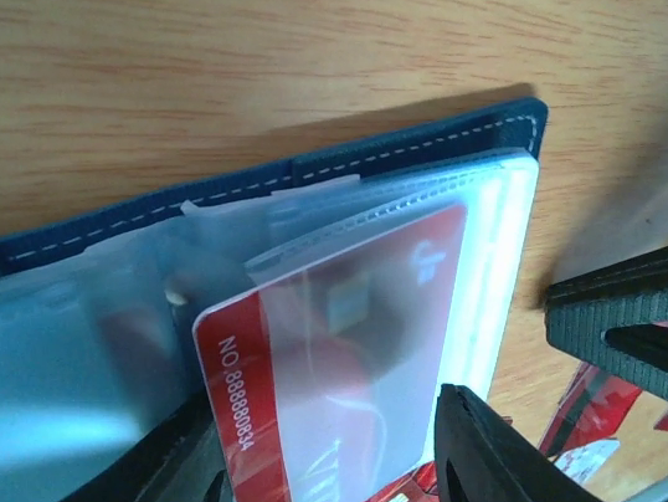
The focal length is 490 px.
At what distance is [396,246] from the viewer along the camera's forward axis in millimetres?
84

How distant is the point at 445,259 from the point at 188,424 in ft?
0.177

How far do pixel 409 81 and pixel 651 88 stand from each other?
7.3 cm

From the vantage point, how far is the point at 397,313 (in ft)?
0.308

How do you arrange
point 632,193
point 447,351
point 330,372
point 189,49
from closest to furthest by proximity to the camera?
point 189,49 < point 330,372 < point 447,351 < point 632,193

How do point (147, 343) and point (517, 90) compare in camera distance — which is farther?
point (517, 90)

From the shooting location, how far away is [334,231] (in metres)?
0.079

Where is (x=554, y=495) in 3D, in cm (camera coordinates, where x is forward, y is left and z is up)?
(5.7, -2.6, -2.8)

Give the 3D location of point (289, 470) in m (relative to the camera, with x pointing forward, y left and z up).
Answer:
(0.099, 0.009, -0.044)

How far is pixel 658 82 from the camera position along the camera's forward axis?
118 millimetres

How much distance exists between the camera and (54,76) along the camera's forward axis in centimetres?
6.1

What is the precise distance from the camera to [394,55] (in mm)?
82

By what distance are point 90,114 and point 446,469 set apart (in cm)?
8.7

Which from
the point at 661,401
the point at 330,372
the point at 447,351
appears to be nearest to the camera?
the point at 330,372

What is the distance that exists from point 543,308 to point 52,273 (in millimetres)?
133

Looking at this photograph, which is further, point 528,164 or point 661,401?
point 661,401

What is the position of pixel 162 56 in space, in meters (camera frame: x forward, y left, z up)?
(0.066, 0.024, 0.027)

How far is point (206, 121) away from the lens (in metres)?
0.073

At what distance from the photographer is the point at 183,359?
0.269 ft

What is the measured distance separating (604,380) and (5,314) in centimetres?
20.8

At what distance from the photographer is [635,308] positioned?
0.123m

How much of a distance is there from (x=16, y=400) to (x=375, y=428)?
0.232ft
